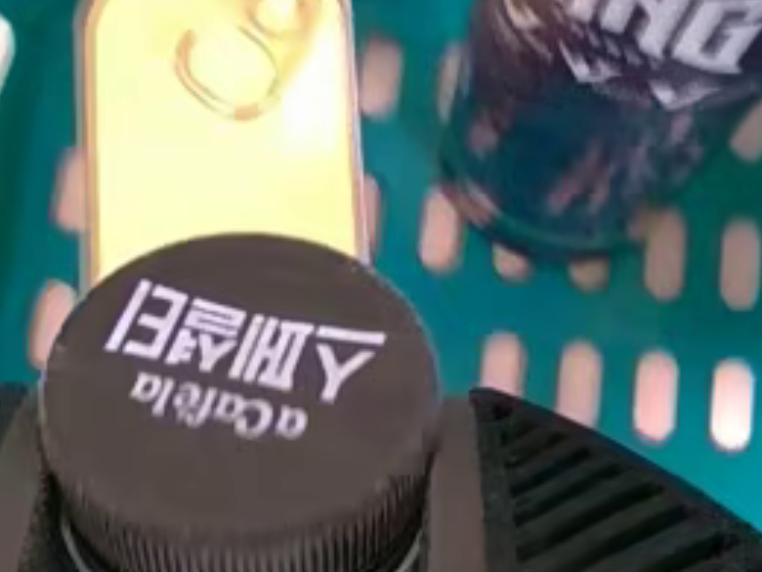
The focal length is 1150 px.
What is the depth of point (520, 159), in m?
0.215
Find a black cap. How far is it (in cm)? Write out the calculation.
Pixel: (241, 385)
Edges: (42, 407), (425, 458)
Apparent span = √((425 - 42)² + (458 - 407)²) = 386 px
Real span ≈ 3.7 cm
Distance = focal length × real span / apparent span = 1150 × 3.7 / 386 = 11.0 cm
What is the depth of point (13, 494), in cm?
10.5
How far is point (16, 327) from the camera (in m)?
0.276
